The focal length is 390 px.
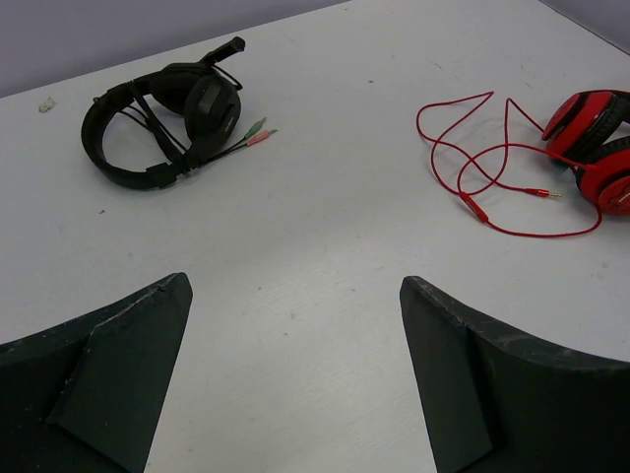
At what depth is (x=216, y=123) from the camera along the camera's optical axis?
45.5 centimetres

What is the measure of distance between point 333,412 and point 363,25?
60.6 centimetres

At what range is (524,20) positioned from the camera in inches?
25.56

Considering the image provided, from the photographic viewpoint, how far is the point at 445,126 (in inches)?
20.31

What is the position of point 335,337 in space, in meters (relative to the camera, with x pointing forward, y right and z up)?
(0.367, 0.026, -0.092)

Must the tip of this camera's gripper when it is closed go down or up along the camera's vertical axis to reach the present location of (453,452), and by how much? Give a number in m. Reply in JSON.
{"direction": "down", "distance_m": 0.037}

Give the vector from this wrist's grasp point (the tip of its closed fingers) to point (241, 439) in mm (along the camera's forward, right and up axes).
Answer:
(173, -50, -150)

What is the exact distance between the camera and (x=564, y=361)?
0.216ft

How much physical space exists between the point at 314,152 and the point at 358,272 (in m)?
0.178

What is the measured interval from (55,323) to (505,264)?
0.462 metres

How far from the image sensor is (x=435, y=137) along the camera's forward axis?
50.5 cm

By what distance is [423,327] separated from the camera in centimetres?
12.0

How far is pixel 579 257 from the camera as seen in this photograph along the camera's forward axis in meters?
0.406

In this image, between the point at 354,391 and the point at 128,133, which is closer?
the point at 354,391

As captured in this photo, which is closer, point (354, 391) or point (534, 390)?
point (534, 390)

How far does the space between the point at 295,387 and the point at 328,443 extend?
2.08 inches

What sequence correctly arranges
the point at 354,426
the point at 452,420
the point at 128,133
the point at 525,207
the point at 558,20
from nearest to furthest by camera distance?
1. the point at 452,420
2. the point at 354,426
3. the point at 525,207
4. the point at 128,133
5. the point at 558,20

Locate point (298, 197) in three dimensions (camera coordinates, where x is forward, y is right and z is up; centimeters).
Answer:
(45.6, -1.0, 5.0)

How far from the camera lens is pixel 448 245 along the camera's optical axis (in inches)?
16.46

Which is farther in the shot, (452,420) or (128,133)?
(128,133)

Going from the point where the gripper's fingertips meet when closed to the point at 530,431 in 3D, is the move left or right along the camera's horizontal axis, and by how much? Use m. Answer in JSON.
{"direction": "right", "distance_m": 0.043}

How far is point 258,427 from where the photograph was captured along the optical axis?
327 millimetres

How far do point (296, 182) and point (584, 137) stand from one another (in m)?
0.320

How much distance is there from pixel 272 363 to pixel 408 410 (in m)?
0.126

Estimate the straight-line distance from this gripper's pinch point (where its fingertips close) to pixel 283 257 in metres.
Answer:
0.266

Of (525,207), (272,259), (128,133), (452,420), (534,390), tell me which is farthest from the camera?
(128,133)

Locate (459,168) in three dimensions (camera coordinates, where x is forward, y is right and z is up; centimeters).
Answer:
(47.7, 18.8, 8.9)
